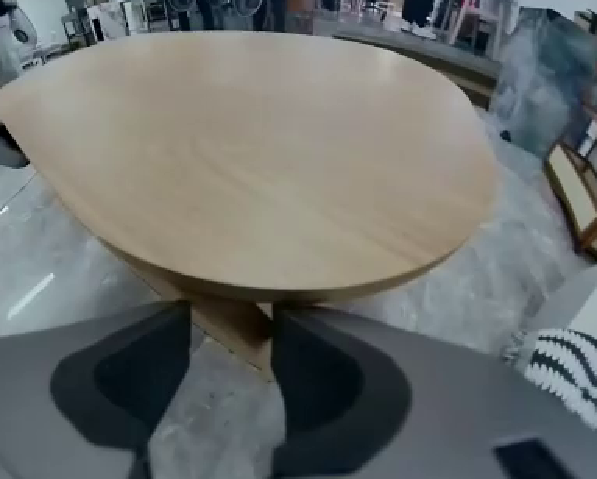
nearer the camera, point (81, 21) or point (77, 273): point (77, 273)
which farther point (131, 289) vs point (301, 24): point (301, 24)
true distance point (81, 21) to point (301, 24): 4421 millimetres
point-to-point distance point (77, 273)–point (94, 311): 133 millimetres
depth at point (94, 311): 423 millimetres
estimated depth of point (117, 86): 172 millimetres
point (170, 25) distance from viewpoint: 2112 millimetres
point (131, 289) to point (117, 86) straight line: 470 millimetres
